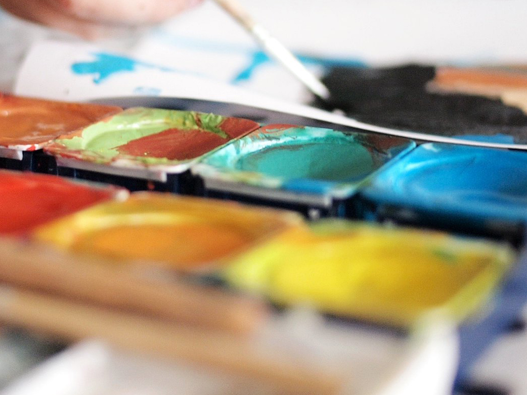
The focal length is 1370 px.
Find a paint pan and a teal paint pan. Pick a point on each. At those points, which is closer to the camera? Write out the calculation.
Paint pan: pixel (374, 271), depth ≈ 18.1 cm
Teal paint pan: pixel (299, 164), depth ≈ 22.5 cm
Depths: 18.1 < 22.5
Closer to the camera: paint pan
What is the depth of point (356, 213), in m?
0.203
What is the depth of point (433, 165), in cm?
21.8
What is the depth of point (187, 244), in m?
0.189
